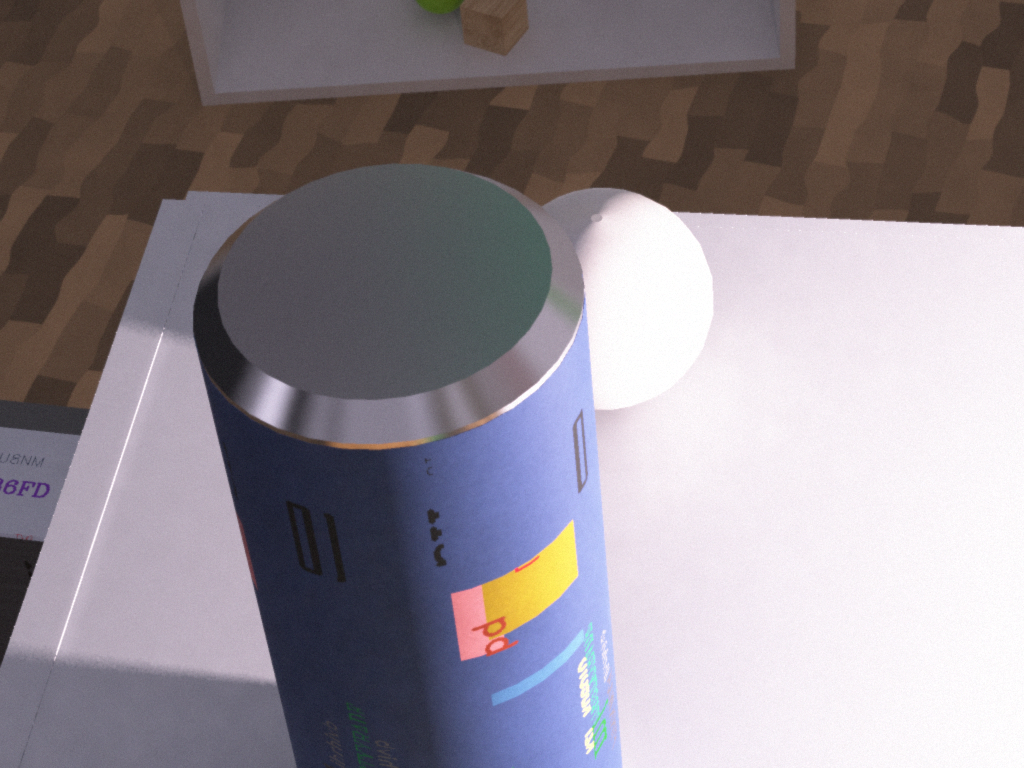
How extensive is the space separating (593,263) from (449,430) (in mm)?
152

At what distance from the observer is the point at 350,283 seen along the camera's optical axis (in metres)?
0.341

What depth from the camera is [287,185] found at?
259.6 cm

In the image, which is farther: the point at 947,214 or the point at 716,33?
the point at 716,33

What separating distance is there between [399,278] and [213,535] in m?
0.160

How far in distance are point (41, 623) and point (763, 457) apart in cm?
14.0

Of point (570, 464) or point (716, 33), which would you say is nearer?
point (570, 464)

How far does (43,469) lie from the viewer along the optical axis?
0.752 m

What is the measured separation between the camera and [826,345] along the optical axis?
512 mm

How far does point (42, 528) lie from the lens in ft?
2.416

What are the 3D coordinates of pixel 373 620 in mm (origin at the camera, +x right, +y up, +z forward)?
(-19, -33, 354)

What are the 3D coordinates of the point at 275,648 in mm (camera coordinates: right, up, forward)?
(-35, -39, 379)

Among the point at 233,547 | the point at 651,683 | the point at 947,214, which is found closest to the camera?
the point at 651,683

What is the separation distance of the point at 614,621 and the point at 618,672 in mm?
12

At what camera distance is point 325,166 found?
8.569 feet

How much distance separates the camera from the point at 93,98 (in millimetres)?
2715

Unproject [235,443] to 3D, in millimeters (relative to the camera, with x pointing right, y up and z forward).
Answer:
(-37, -8, 342)

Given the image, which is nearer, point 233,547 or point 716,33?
point 233,547

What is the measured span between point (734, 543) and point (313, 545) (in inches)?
5.89

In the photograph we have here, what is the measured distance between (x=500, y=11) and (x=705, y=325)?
2.202 m

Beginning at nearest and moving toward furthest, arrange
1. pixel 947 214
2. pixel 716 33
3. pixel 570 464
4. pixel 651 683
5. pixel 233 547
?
pixel 570 464 → pixel 651 683 → pixel 233 547 → pixel 947 214 → pixel 716 33

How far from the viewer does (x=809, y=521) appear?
1.577ft

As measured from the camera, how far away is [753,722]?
1.478ft
